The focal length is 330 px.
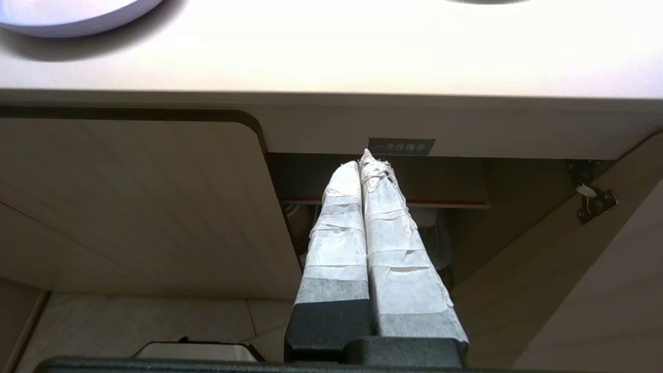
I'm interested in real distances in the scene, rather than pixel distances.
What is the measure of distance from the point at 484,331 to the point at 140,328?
1038 millimetres

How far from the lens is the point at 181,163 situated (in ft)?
1.24

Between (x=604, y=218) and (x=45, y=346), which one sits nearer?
(x=604, y=218)

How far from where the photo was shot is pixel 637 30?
308 mm

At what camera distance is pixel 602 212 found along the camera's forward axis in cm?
39.2

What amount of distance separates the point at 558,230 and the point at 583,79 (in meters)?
0.28

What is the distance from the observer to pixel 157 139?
1.107 feet

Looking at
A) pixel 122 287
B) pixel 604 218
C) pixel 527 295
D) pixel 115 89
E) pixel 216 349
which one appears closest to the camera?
pixel 115 89

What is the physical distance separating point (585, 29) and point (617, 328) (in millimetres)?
336

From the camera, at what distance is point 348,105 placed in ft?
0.97

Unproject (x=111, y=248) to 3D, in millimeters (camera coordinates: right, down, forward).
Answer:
(-444, 126, 676)

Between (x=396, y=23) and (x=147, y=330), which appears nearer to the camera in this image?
(x=396, y=23)

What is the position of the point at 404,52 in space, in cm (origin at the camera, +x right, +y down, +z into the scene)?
(6.6, -12.0, 29.5)

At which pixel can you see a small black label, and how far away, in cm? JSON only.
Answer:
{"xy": [401, 146], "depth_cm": 35.9}

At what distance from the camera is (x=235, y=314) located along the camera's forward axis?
110.2cm

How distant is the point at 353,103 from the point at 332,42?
0.219 feet

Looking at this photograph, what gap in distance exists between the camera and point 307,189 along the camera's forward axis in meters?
0.71

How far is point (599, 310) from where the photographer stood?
0.41 metres
